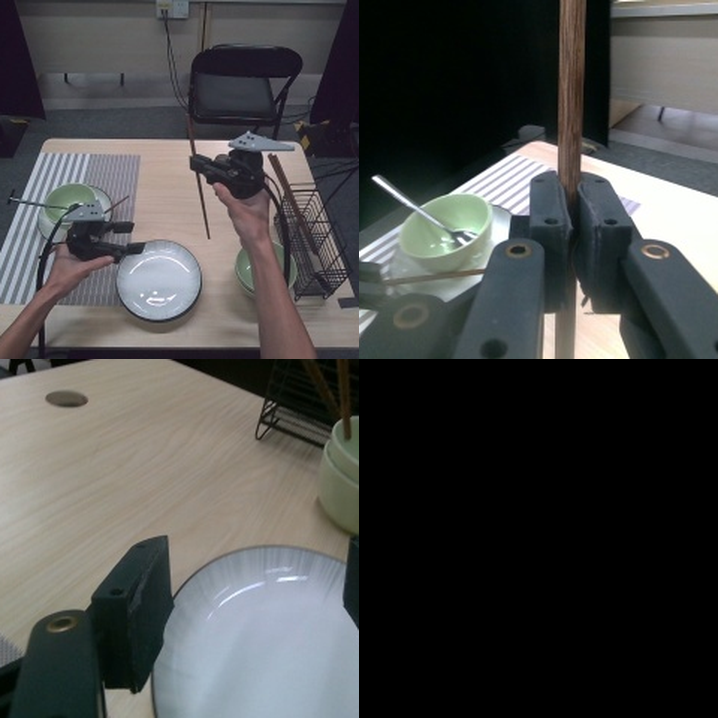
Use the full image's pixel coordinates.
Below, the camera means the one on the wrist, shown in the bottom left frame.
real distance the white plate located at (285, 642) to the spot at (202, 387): 446 millimeters
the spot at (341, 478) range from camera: 269 millimeters
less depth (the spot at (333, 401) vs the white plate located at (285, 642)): the white plate located at (285, 642)
